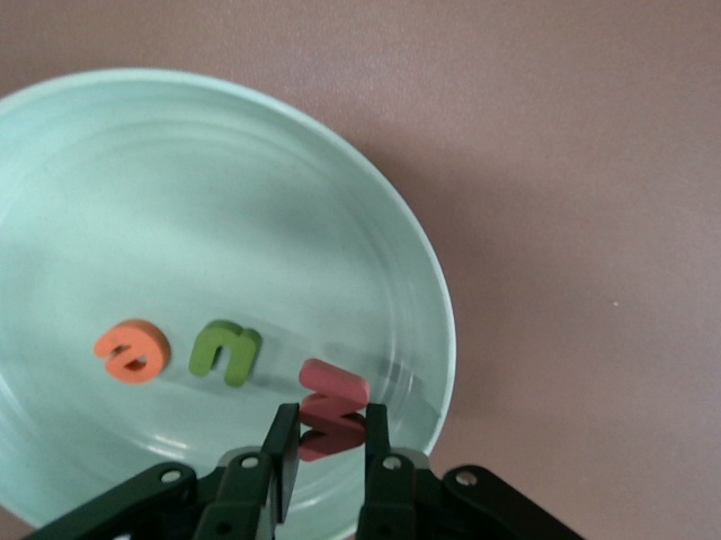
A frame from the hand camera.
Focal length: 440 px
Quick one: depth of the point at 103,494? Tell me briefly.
Approximately 10.4cm.
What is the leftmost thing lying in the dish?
An orange foam-like letter
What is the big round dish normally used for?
Holding or serving food
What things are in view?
A pale green round dish, orange, green and red letter shapes, and a black gripper on a brownish surface.
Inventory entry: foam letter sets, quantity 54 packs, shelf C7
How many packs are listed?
54 packs
